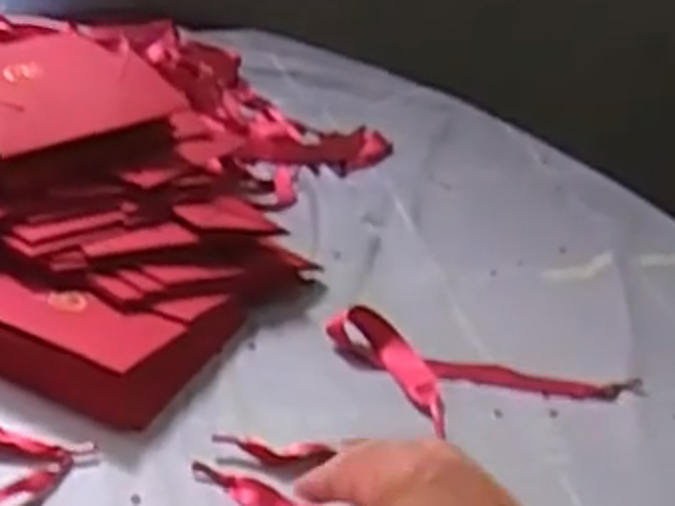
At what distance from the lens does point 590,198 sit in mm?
972

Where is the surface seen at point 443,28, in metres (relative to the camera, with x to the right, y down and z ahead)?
(0.138, -0.297, 1.555)

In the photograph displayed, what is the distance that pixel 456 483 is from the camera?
1.449 feet

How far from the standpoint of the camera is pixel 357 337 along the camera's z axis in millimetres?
702

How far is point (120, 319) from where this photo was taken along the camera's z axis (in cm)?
63.3

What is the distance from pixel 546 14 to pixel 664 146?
0.230 meters

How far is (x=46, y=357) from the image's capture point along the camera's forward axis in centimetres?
61.5

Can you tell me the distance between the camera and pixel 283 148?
0.953m

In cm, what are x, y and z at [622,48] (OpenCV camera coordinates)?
(35.9, -25.8, 151.2)

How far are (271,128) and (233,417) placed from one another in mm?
392

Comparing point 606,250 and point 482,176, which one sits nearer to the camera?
point 606,250

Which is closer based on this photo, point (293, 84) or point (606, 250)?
point (606, 250)

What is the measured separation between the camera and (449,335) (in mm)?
748

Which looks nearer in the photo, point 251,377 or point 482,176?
point 251,377

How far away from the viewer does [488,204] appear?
92.7 cm

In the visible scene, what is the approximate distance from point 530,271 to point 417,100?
1.082 ft

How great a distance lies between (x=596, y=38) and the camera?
151.6 cm

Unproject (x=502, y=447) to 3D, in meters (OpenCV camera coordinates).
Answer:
(0.093, 0.110, 0.653)

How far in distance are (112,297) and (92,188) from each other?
0.083 metres

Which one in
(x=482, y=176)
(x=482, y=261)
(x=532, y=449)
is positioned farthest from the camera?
(x=482, y=176)

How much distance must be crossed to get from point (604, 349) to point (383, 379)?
0.562ft

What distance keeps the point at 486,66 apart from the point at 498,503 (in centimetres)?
118.1

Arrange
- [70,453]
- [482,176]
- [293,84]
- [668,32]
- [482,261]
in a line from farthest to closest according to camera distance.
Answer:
1. [668,32]
2. [293,84]
3. [482,176]
4. [482,261]
5. [70,453]
